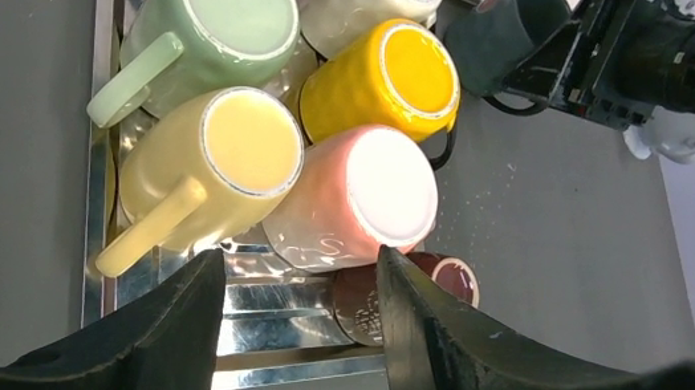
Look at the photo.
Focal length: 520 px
To sit at the horizontal centre of the frame, the dark grey mug @ (488, 41) should move left.
toward the pink mug @ (364, 193), the camera-relative depth direction for the dark grey mug @ (488, 41): closer
Given the location of the pink mug @ (364, 193), the move that brings the yellow mug @ (207, 173) there in camera terms is 0.079 meters to the right, 0.009 meters down and 0.059 meters forward.
The vertical direction in the picture that takes the dark grey mug @ (488, 41) to the pink mug @ (364, 193) is down.
